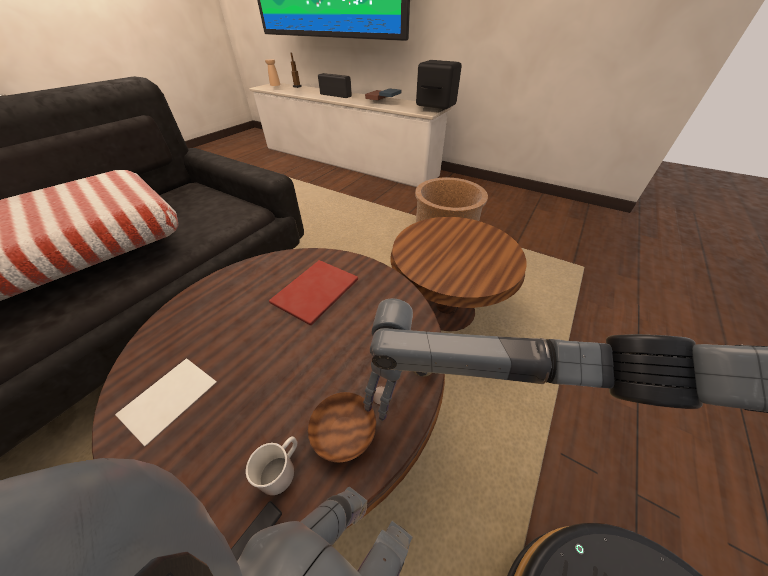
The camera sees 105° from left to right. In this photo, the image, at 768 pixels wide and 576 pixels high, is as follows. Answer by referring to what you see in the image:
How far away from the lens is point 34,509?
0.100 feet

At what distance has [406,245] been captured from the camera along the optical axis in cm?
148.3

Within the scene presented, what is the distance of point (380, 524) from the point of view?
40.26 inches

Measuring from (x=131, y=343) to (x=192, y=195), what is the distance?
107.9 cm

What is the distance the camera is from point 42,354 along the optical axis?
1017mm

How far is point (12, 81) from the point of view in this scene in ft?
8.106

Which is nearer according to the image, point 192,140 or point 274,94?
point 274,94

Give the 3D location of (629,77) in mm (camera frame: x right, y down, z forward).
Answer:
(1742, -1493, 2094)

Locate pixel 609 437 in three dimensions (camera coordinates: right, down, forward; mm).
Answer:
(945, 627, 1237)

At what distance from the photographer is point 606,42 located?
6.737 ft

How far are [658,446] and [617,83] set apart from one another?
2.398 m

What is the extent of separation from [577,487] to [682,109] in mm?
2580

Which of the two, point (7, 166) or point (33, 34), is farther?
point (33, 34)

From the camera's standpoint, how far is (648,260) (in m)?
2.076

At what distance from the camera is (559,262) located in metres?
2.040

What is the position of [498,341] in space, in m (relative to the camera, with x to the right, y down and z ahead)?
(0.203, 0.095, 0.523)

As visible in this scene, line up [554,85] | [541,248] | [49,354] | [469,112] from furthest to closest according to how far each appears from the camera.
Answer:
1. [469,112]
2. [554,85]
3. [541,248]
4. [49,354]

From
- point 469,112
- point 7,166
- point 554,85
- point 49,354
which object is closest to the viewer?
point 49,354

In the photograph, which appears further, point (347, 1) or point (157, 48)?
point (157, 48)

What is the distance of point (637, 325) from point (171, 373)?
222.6cm

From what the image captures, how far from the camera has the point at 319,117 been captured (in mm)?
3013

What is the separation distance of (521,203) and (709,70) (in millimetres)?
1309

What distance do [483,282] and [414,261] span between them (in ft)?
1.065
